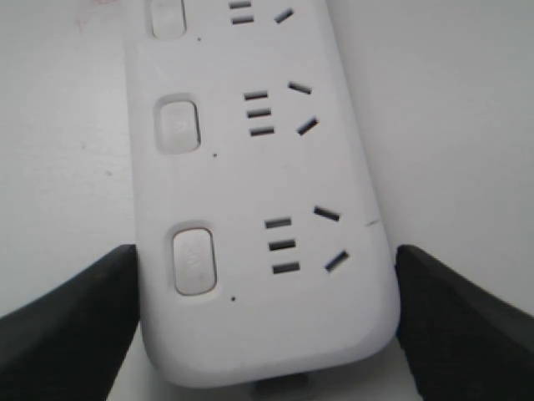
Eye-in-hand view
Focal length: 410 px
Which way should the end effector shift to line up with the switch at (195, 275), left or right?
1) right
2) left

2

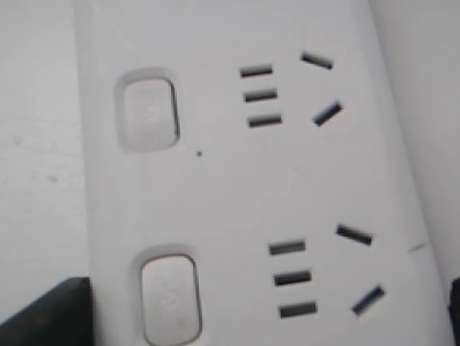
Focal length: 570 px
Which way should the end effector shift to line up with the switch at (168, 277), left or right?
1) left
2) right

1

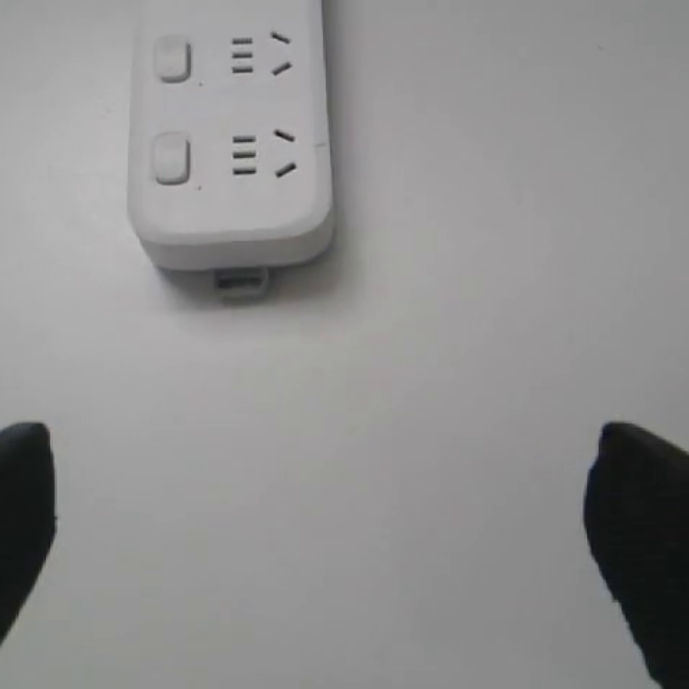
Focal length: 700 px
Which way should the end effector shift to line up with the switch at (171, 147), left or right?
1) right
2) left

2

